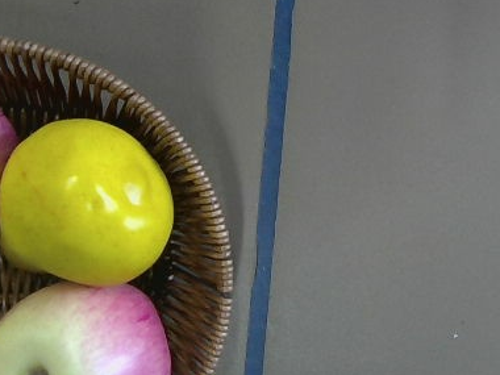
Looking at the yellow fruit at 86,195, how wide is it?
2.8 inches
Roughly how far is the pink-and-green apple at 76,362 from the yellow fruit at 86,195 in the actual scene?
2.8 inches
depth from camera for the pink-and-green apple at 76,362
10.0 inches
